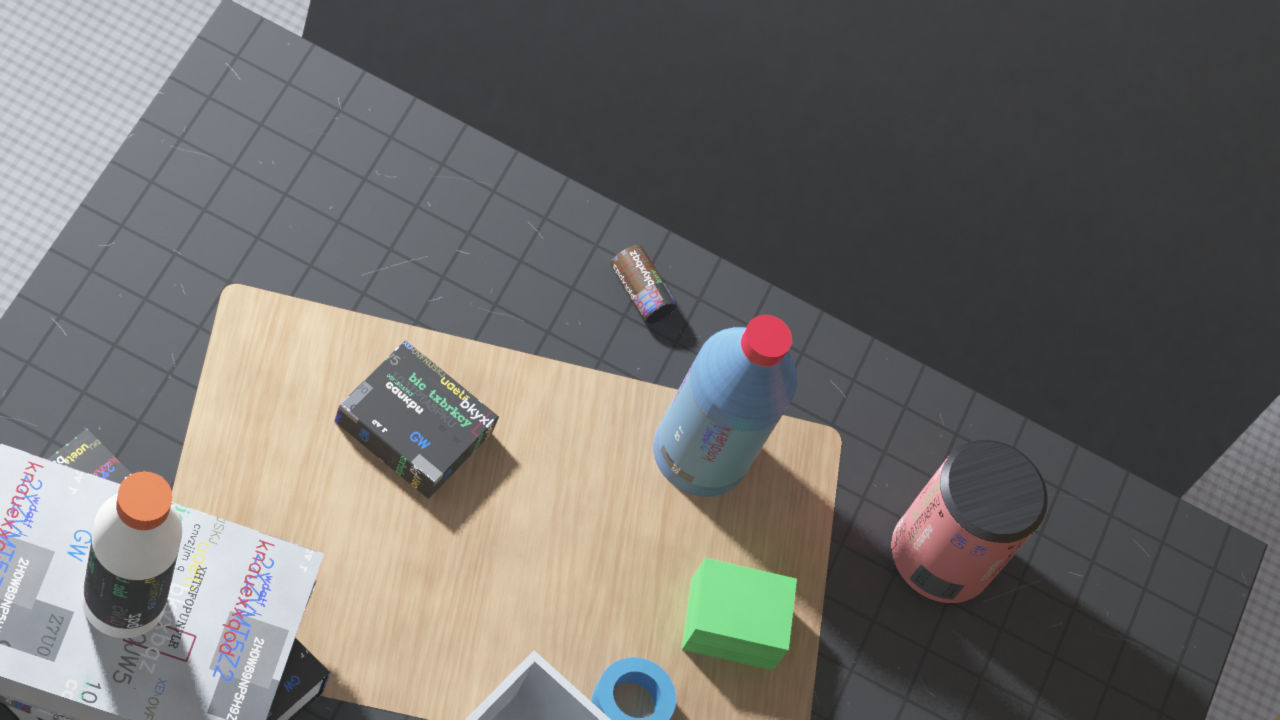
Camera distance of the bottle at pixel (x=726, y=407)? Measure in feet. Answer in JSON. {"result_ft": 5.8}
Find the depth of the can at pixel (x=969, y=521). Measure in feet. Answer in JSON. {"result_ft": 5.9}
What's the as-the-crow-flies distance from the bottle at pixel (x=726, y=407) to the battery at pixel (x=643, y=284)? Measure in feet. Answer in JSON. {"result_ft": 0.6}
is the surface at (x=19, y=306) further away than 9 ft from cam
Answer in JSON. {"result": false}
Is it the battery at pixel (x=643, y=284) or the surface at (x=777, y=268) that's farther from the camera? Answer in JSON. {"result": "surface at (x=777, y=268)"}
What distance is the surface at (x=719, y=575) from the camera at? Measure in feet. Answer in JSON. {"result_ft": 6.0}
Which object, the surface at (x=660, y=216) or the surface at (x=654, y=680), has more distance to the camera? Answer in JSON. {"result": "surface at (x=660, y=216)"}
